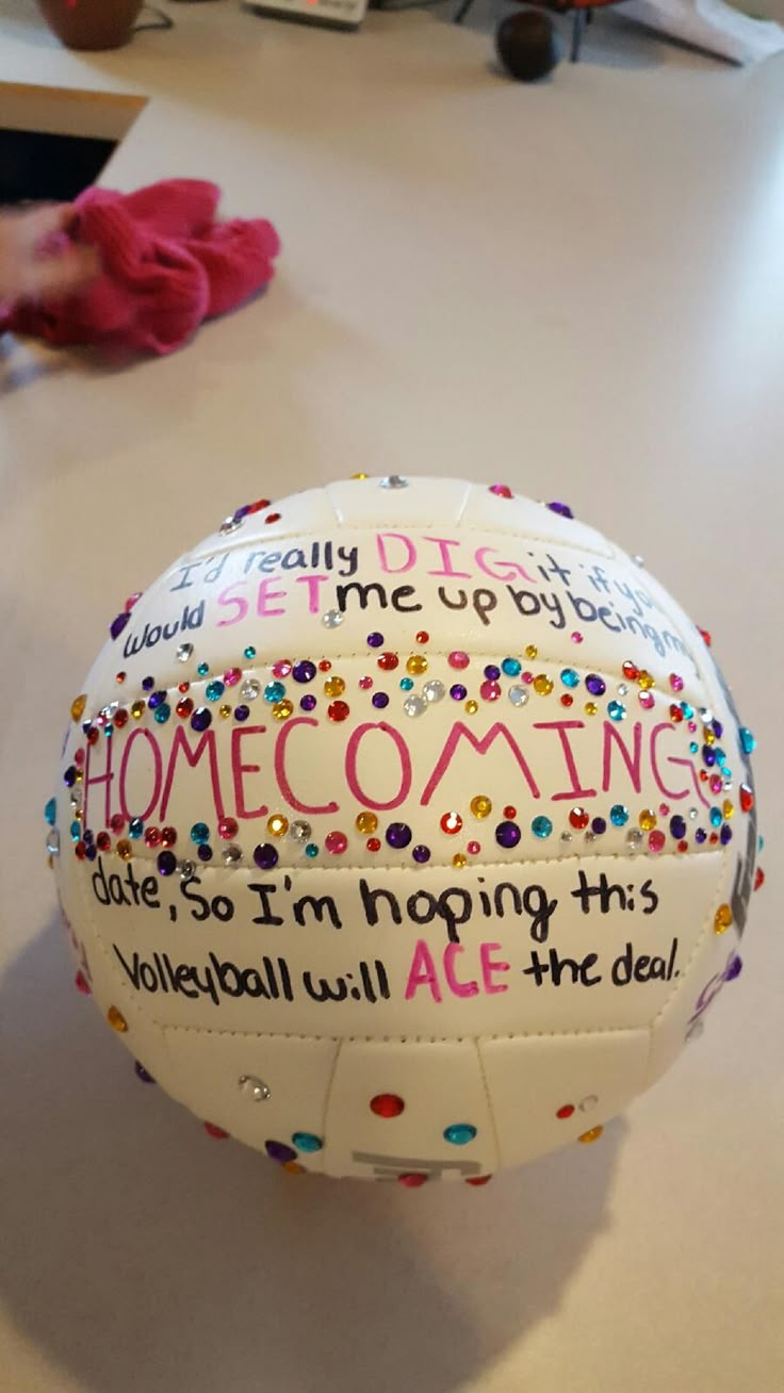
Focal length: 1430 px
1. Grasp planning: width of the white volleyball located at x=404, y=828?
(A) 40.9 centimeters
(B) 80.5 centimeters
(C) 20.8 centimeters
(C)
